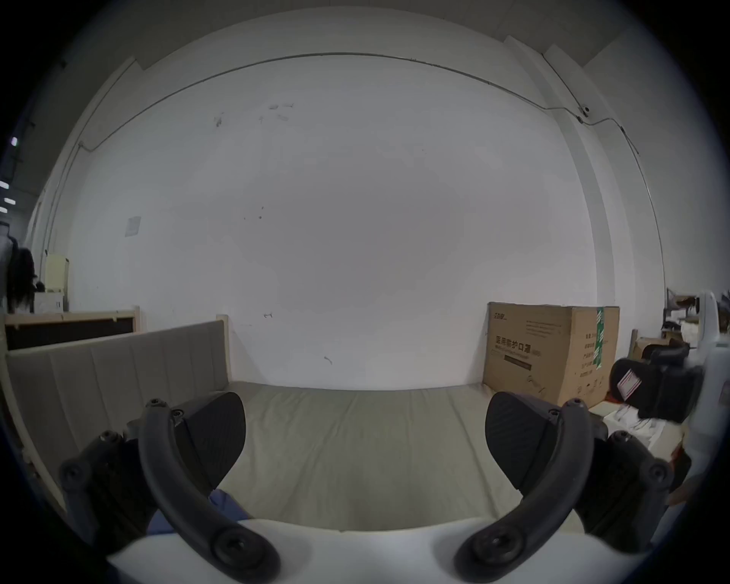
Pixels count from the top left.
The spot at 459,176 lies at roughly 116.5 cm from the camera.
The spot at 389,118 lies at roughly 114.6 cm from the camera.
The spot at 424,342 lies at roughly 114.3 cm from the camera.
